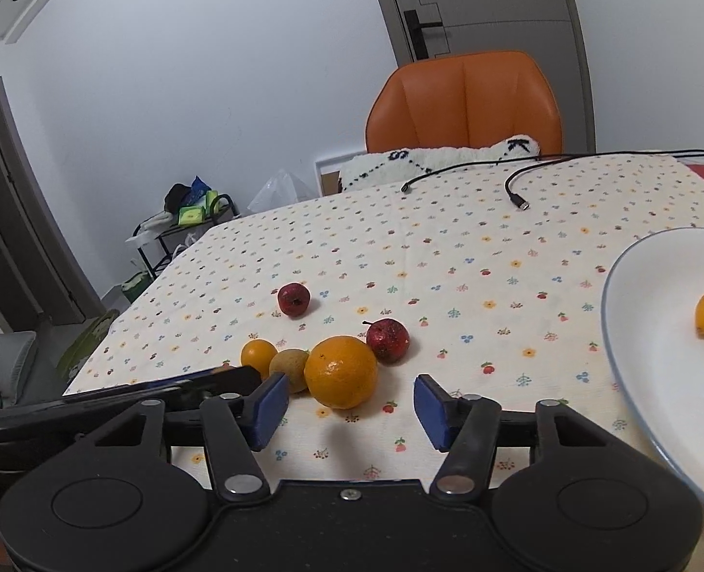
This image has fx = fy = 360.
Estimate how far the plate at (650,361) lies from the spot at pixel (225,322) in the physical scene.
(A) 30.7 cm
(B) 14.3 cm
(C) 3.1 cm
(D) 6.7 cm
Answer: (A)
Give me the range from the camera to the plate at (650,361).
(A) 23.1 cm
(B) 8.0 cm
(C) 13.6 cm
(D) 4.7 cm
Answer: (C)
What depth would a depth sensor at the camera report for the spot at pixel (260,175)?
(A) 178.0 cm
(B) 291.2 cm
Answer: (A)
Does the spot at pixel (526,36) appear deeper in the image than the spot at pixel (594,215)?
(A) No
(B) Yes
Answer: (B)
Say the depth of the spot at pixel (225,322).
(A) 29.6 cm
(B) 16.7 cm
Answer: (A)
